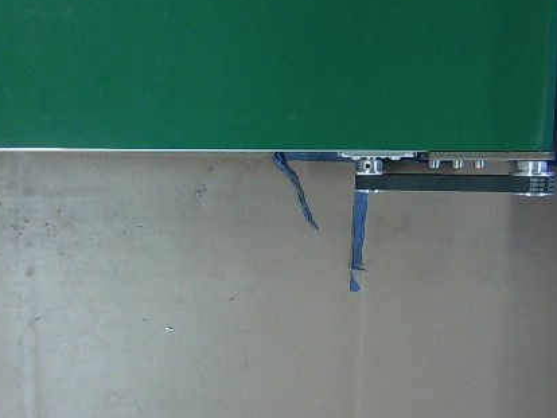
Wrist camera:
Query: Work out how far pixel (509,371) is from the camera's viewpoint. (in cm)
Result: Pixel (509,371) sits about 46.7 cm away.
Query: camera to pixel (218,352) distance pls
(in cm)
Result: It's 47.4 cm away.
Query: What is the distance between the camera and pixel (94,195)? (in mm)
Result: About 467 mm.
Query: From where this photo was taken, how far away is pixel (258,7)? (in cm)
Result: Approximately 38.4 cm.
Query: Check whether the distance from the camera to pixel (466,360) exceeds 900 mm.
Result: no
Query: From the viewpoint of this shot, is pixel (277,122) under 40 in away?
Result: yes
